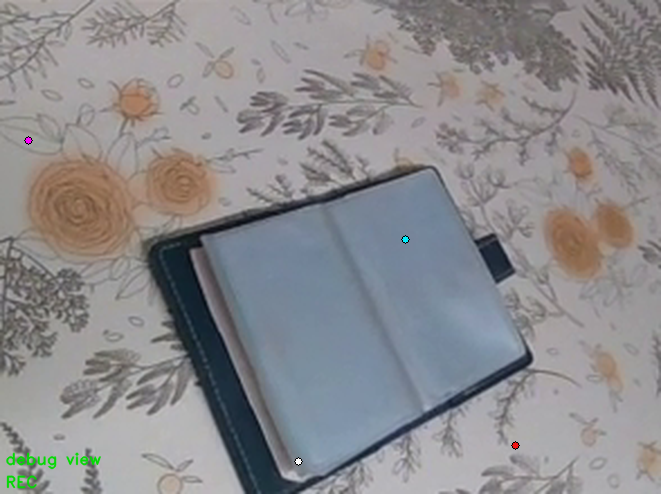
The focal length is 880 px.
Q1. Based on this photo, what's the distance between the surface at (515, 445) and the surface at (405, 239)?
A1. 10.2cm

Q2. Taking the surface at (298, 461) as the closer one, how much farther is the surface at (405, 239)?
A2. 6.9cm

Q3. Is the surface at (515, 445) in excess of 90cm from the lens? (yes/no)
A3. no

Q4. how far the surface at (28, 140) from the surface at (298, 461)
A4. 15.2cm

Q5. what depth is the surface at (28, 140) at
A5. 32.0cm

